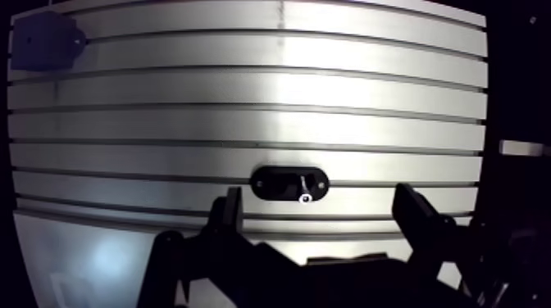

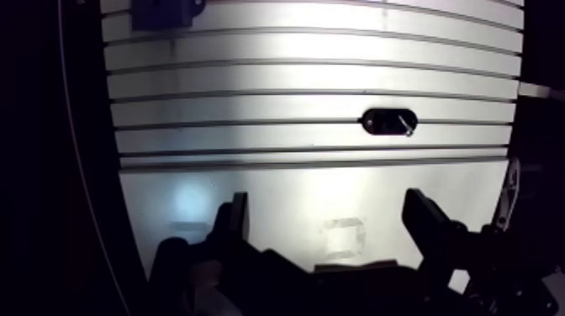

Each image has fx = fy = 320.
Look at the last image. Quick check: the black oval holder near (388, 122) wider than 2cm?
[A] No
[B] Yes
B

